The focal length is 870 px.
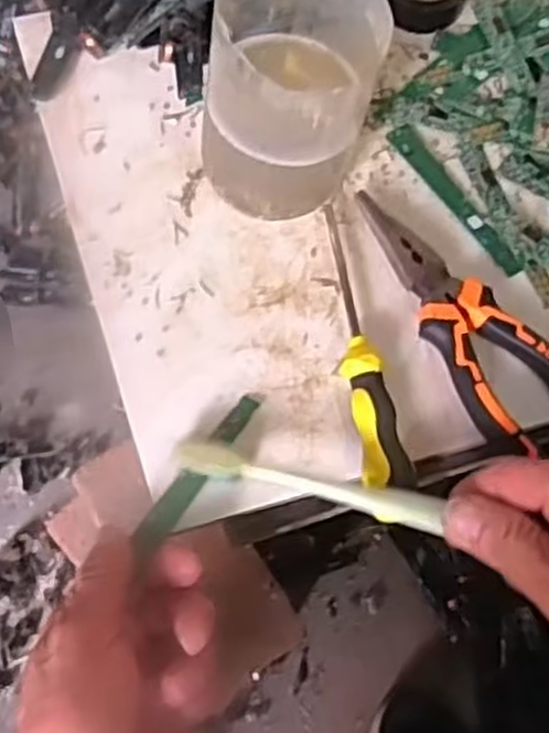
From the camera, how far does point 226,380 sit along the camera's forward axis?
0.40 metres

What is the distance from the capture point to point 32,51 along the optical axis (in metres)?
0.45

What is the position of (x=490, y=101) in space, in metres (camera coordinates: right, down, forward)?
(0.115, -0.143, 0.481)

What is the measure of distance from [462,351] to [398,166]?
11.1 cm

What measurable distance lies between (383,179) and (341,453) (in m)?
0.15

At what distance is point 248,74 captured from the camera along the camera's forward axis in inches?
13.56

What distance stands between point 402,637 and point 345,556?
3.45 inches

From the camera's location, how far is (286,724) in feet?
2.48

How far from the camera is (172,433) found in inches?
15.25

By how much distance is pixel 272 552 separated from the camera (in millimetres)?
793

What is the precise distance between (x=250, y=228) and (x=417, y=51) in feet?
0.49

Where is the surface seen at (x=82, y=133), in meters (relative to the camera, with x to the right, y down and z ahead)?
(-0.099, -0.119, 0.439)

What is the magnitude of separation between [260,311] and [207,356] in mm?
37

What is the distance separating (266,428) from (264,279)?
0.08m

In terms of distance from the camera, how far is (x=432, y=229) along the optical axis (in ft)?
1.48

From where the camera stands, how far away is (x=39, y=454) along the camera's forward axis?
32.08 inches

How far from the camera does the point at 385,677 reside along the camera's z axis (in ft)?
2.58

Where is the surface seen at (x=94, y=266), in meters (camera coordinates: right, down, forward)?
(-0.088, -0.049, 0.414)
